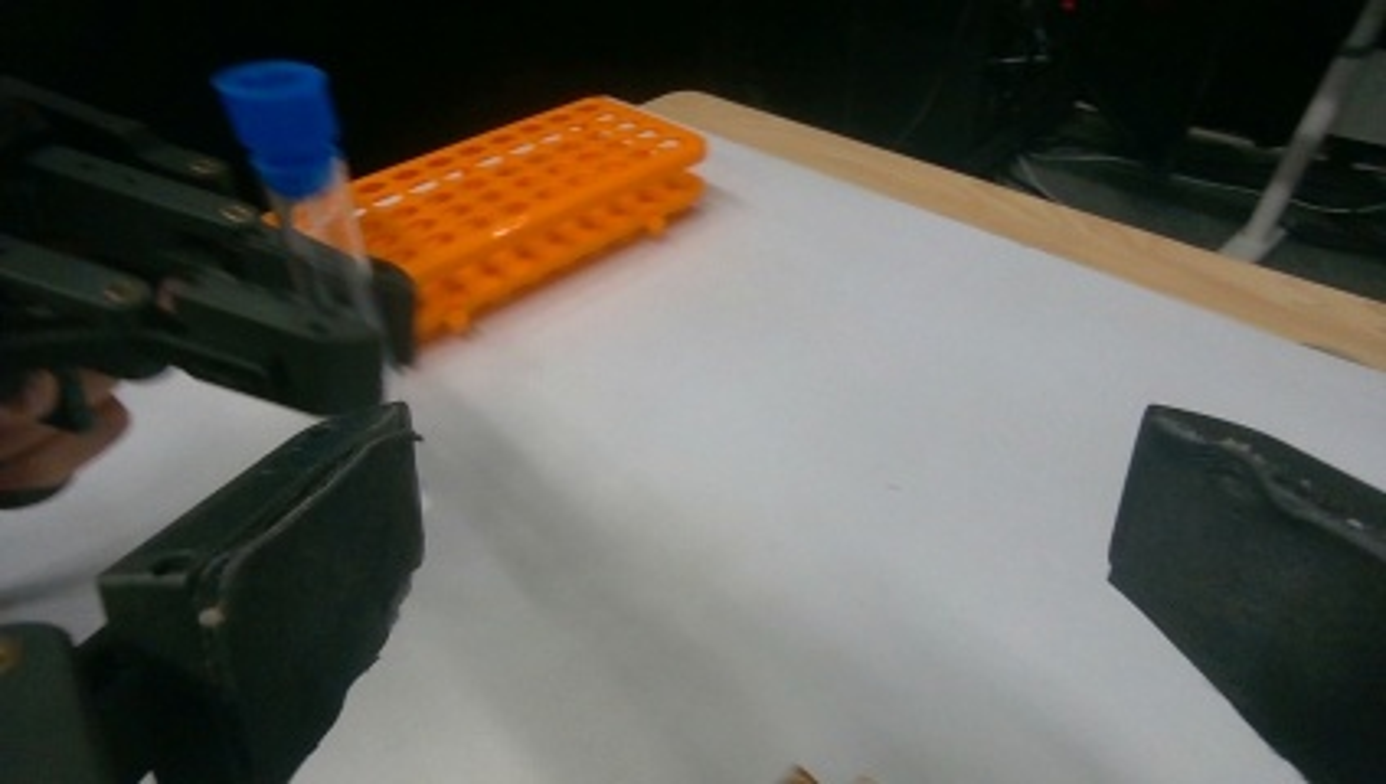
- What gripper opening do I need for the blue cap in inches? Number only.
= 0.6
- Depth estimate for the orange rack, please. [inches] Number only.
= 15.3
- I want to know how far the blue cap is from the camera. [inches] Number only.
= 4.6
